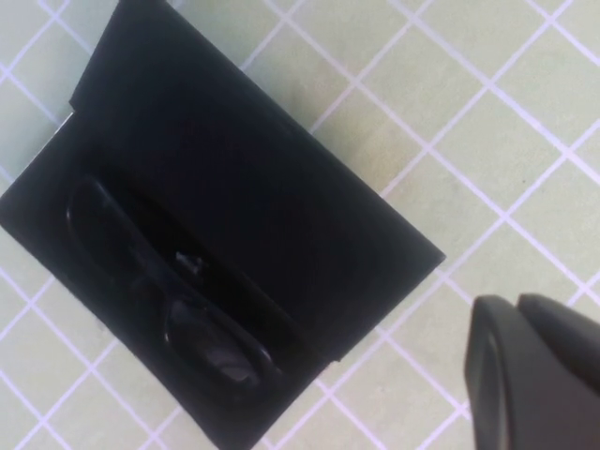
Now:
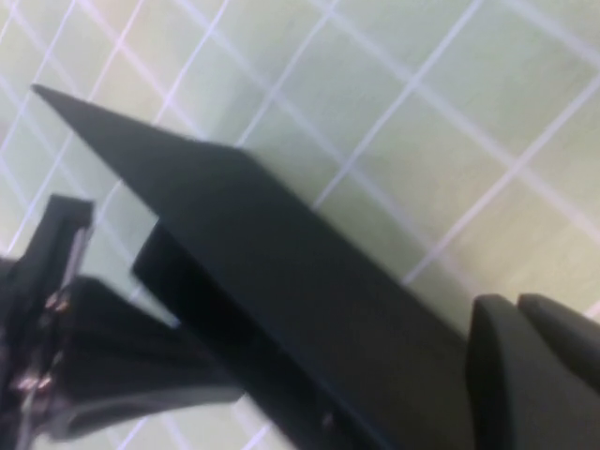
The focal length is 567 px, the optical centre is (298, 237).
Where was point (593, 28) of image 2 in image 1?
[346, 56]
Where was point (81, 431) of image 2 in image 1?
out of view
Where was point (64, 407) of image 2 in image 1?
out of view
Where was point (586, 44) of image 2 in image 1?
[341, 66]
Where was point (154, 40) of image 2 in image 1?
out of view
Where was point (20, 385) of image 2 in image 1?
out of view
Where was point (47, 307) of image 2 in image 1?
out of view
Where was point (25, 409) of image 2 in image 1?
out of view
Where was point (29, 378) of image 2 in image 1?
out of view
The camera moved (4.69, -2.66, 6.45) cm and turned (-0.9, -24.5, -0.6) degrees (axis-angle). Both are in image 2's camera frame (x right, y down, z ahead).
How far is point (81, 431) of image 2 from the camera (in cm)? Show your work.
Same point in image 1: out of view, so can't triangulate
Estimated depth ≈ 21.2 cm
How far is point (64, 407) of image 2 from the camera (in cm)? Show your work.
Same point in image 1: out of view, so can't triangulate
Estimated depth ≈ 19.4 cm
